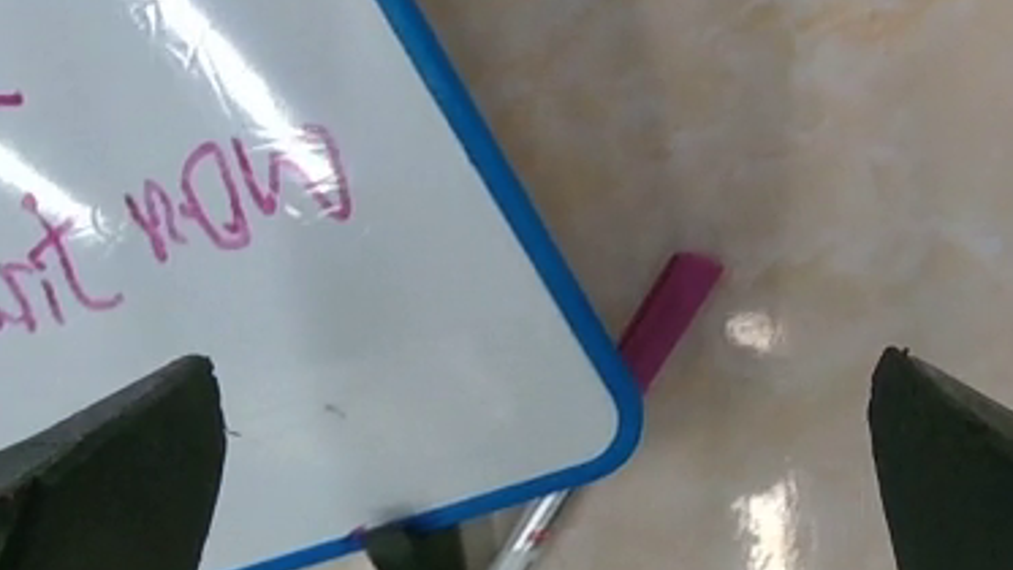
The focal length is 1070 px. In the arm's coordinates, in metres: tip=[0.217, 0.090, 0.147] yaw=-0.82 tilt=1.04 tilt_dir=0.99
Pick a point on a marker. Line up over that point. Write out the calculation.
Marker: pixel (525, 552)
Going straight down, the gripper lands at: (758, 375)
Error right in the picture ~ -0.065 m
Error up in the picture ~ -0.050 m
Picture right, in the arm's axes = (cos(yaw), sin(yaw)) = (cos(-0.82), sin(-0.82)) = (0.682, -0.731)
Picture up, in the arm's axes = (-sin(yaw), cos(yaw)) = (0.731, 0.682)
Move = error right * picture right + error up * picture up = -0.065 * (0.682, -0.731) + (-0.050) * (0.731, 0.682) = (-0.081, 0.013) m
New position = tip + move = (0.217, 0.090) + (-0.081, 0.013) = (0.136, 0.103) m
Distance to move = sqrt((-0.081)**2 + 0.013**2) = 0.082 m
Lined up before the move (within 0.02 m)? 0.082 >= 0.02, so no
